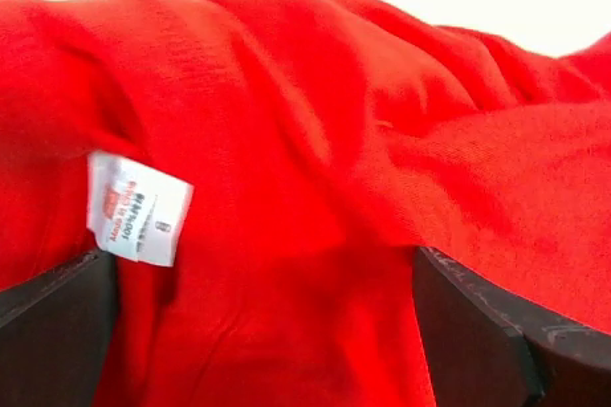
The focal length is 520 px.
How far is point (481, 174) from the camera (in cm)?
16.6
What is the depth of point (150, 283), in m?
0.14
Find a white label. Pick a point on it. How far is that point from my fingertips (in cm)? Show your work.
Where the fingertips would meet: at (264, 257), depth ≈ 14.9 cm
White label: at (138, 227), depth ≈ 12.9 cm
Ahead = object depth − fingertip depth = 12.9 − 14.9 = -2.0 cm
Right of the fingertips ≈ -3.0 cm
Down from the fingertips ≈ -1.0 cm
Total distance = √(ahead² + right² + down²) = √((-2.0)² + (-3.0)² + (-1.0)²) = 3.7 cm
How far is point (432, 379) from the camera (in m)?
0.13
